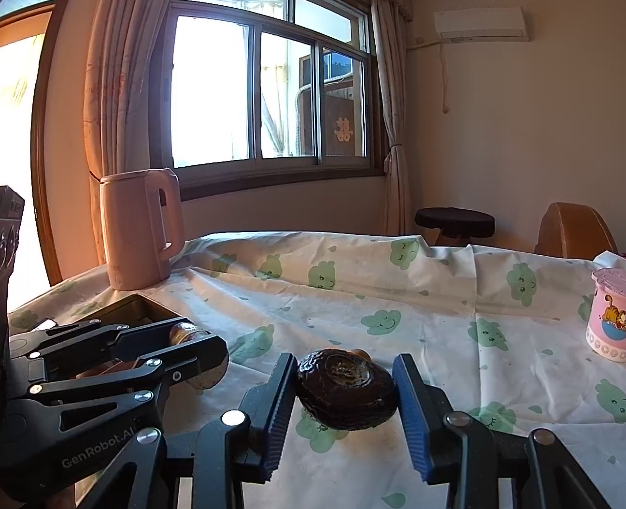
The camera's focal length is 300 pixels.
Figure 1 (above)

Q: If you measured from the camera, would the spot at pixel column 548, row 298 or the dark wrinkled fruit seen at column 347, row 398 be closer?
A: The dark wrinkled fruit seen at column 347, row 398
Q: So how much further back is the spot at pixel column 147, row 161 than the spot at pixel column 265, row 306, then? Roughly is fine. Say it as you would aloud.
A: Seventy centimetres
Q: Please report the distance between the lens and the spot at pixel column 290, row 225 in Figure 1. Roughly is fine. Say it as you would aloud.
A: One hundred seventy-five centimetres
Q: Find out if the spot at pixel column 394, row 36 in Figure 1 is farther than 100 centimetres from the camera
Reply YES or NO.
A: YES
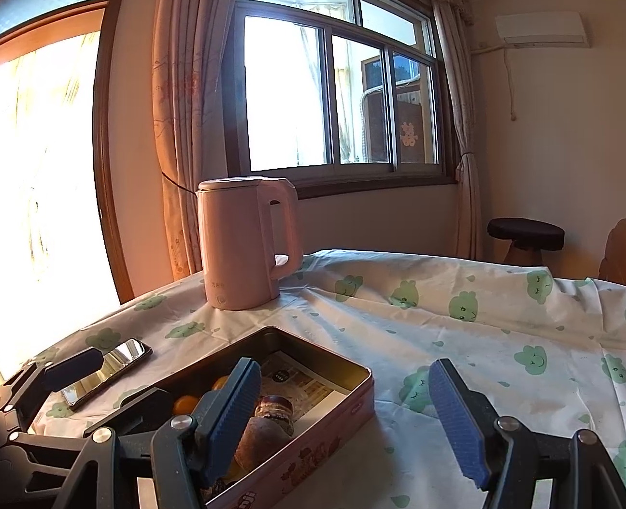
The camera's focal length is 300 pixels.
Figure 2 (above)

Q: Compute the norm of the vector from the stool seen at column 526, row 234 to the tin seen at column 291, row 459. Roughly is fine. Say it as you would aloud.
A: Two hundred three centimetres
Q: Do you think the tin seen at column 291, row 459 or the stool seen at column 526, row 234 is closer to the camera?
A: The tin
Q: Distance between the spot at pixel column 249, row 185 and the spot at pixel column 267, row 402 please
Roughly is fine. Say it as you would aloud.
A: Thirty-three centimetres
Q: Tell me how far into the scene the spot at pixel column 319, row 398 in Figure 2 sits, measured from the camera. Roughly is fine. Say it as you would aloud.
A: Twenty-seven centimetres
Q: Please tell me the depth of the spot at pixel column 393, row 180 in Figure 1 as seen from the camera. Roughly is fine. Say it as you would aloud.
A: Two hundred thirty centimetres
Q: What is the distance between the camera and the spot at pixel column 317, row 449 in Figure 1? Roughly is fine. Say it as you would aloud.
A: Seventeen centimetres
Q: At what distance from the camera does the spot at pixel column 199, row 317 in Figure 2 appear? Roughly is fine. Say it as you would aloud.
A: Forty-seven centimetres
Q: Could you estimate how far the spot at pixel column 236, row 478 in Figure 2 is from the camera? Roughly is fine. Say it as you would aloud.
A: Eighteen centimetres
